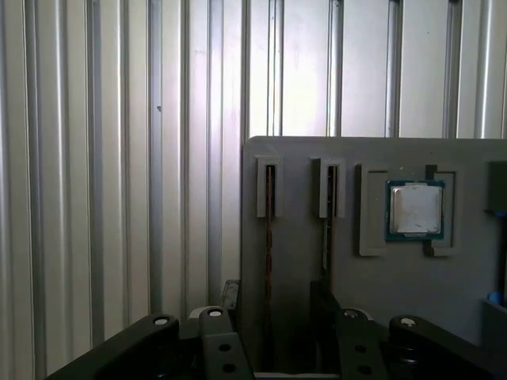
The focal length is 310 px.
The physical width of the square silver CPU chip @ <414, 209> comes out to 34 millimetres.
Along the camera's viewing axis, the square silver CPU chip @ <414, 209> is 192 millimetres out.
